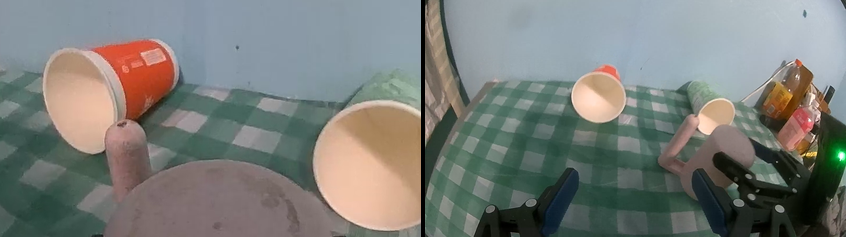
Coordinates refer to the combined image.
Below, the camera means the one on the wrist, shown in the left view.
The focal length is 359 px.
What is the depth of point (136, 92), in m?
0.280
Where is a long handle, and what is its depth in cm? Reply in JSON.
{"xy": [129, 155], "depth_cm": 14.2}
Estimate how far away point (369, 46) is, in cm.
29.6
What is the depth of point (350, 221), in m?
0.219
